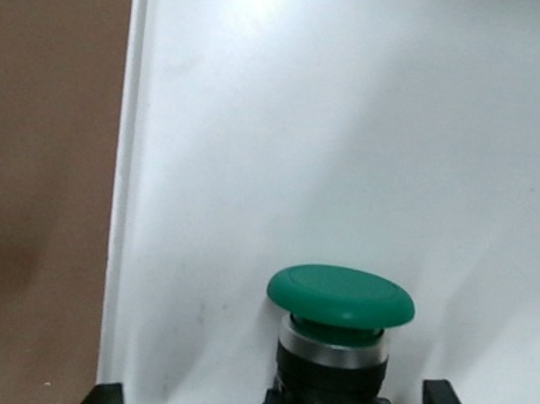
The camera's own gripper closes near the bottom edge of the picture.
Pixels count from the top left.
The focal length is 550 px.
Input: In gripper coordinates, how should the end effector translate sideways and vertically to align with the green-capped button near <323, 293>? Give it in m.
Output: right by 0.015, then up by 0.030
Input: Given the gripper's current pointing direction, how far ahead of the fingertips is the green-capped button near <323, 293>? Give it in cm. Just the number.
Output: 0.5
